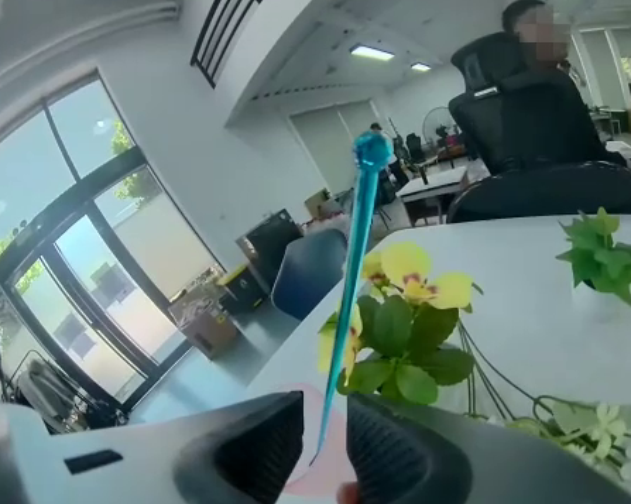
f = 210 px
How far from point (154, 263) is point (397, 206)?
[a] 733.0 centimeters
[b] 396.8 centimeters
b
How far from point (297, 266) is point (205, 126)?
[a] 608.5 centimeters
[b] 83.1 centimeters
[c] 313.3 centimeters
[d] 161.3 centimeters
c
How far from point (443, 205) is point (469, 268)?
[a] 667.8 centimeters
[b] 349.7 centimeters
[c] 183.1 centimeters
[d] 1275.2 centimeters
c
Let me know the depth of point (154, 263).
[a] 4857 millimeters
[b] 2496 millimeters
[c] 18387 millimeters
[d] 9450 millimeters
b
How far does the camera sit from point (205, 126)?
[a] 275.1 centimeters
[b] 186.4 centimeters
a
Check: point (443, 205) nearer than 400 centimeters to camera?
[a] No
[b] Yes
b
